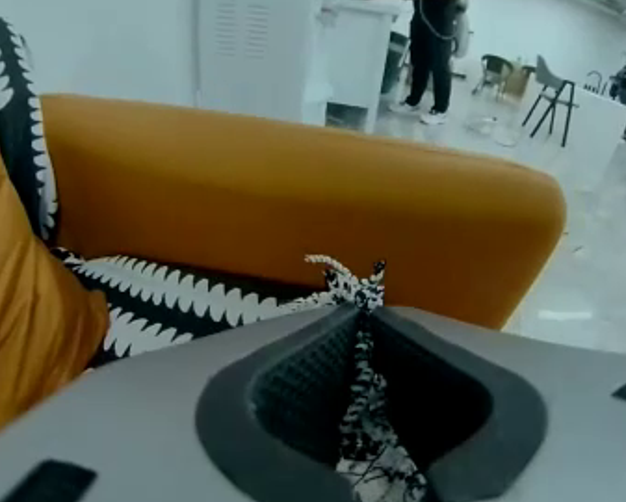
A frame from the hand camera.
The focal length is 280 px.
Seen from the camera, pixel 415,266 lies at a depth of 0.220 m.
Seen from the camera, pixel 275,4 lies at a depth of 0.446 m.
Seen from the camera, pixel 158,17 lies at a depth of 0.439 m.
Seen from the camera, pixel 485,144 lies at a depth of 1.774 m.
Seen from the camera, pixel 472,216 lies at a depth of 0.182 m.
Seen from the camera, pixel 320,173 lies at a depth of 0.196 m.
